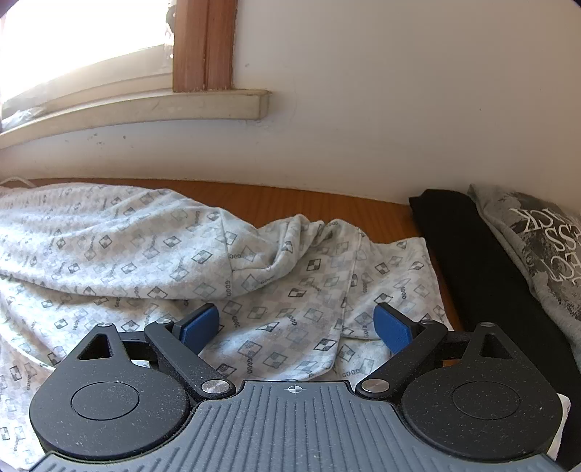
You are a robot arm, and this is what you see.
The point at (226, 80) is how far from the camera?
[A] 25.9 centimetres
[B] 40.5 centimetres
[A] 25.9 centimetres
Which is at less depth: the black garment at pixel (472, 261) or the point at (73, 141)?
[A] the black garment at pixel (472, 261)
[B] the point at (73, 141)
[A] the black garment at pixel (472, 261)
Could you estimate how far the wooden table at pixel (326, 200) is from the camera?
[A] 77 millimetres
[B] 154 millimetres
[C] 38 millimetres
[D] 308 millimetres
[D] 308 millimetres
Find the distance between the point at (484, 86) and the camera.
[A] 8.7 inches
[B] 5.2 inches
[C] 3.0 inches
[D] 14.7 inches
[A] 8.7 inches
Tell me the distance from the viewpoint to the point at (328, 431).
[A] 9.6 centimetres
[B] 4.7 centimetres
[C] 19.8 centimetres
[B] 4.7 centimetres
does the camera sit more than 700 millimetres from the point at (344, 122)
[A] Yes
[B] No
[B] No
